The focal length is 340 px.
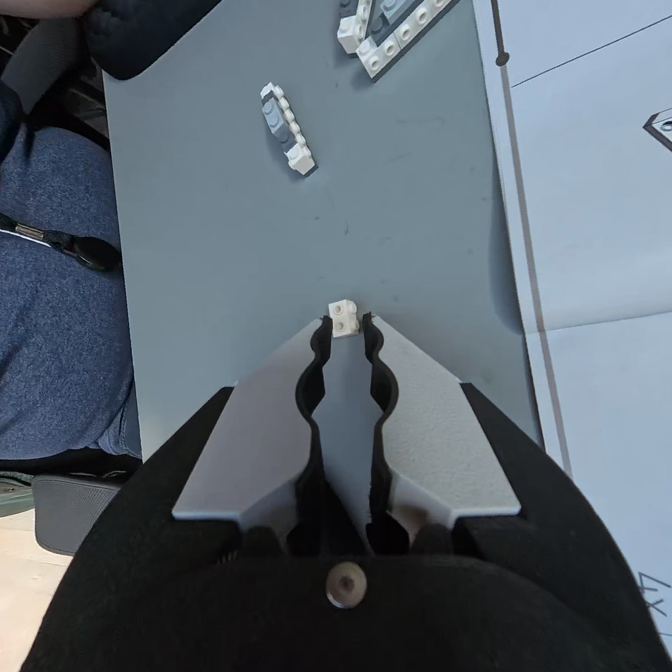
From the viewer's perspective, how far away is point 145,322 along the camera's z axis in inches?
10.02

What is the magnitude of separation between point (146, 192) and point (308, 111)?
14.3 cm

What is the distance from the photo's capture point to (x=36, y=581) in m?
1.751

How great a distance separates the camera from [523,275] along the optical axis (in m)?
0.117

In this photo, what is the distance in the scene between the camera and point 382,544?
5.96 inches

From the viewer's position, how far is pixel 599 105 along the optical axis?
0.376ft

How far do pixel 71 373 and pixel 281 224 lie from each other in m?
0.250

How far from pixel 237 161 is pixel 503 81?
0.145 m

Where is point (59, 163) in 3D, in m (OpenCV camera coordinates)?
(-0.230, -0.143, 0.302)

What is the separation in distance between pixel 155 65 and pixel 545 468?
334 millimetres

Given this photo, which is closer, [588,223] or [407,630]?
[407,630]

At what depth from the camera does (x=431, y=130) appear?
14.9 cm

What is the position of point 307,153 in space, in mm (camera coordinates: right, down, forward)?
(-13, -88, 170)

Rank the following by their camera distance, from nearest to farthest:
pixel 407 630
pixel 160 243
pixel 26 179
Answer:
1. pixel 407 630
2. pixel 160 243
3. pixel 26 179

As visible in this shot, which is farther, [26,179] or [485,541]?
[26,179]

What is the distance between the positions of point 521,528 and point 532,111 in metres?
0.142

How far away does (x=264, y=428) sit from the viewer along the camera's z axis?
82 millimetres

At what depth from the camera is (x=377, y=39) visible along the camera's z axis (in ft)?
0.480

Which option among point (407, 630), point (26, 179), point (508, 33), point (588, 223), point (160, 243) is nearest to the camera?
point (407, 630)

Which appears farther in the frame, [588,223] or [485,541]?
[588,223]

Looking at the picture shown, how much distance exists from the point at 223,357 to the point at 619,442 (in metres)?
0.194

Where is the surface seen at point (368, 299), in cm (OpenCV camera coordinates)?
(1.6, -1.7, 16.1)

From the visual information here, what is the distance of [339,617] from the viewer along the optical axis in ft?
0.149
